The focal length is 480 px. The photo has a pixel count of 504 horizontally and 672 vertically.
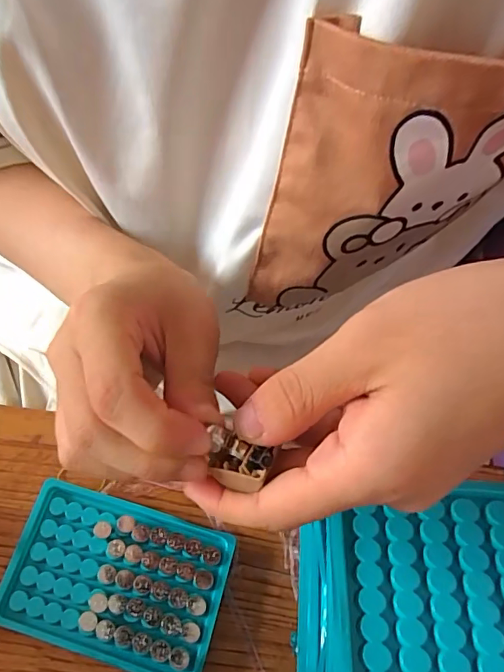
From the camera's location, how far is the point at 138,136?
0.732ft

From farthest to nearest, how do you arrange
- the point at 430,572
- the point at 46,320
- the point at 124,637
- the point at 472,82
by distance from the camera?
the point at 46,320 > the point at 124,637 > the point at 430,572 > the point at 472,82

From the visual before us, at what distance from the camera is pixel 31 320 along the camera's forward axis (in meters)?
0.331

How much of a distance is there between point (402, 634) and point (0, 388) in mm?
312

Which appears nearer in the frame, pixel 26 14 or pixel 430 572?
pixel 26 14

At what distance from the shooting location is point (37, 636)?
240 millimetres

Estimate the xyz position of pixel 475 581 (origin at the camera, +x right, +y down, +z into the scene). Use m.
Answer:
(0.099, 0.113, 0.222)

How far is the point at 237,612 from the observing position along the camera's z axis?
0.900 feet

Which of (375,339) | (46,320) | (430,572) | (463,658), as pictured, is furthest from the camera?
(46,320)

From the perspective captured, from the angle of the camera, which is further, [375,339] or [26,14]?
[26,14]

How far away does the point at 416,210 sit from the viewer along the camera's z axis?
0.691 feet

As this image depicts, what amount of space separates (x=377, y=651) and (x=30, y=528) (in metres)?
0.210

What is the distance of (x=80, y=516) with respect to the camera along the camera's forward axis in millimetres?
285

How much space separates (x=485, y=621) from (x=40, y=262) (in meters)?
0.283

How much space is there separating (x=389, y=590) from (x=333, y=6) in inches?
8.67

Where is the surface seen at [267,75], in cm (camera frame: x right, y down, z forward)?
(0.2, -8.9, 20.3)

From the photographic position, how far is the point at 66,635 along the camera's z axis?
0.242m

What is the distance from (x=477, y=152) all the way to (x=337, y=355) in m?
0.094

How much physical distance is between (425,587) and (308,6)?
226 mm

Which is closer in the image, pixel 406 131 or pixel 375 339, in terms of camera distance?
pixel 375 339

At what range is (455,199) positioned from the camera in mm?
211

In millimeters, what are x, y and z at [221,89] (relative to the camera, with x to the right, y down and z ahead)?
(-15, -91, 212)

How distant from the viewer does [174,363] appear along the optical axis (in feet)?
0.578
